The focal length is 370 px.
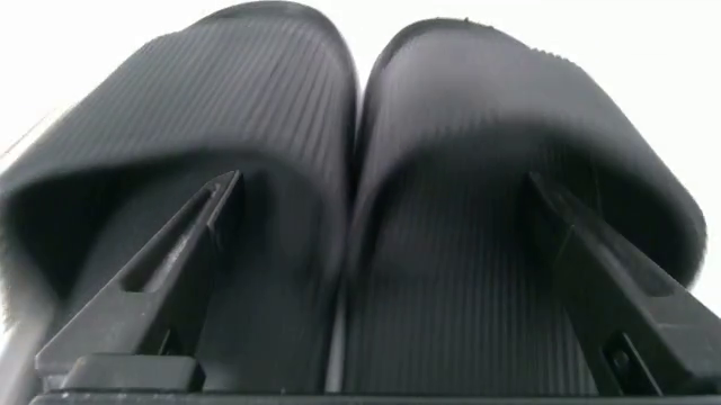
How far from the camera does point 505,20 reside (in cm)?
18.7

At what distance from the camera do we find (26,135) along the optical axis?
21.7cm

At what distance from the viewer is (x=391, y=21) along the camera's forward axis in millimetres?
183

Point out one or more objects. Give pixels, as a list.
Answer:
- black slippers [361, 169]
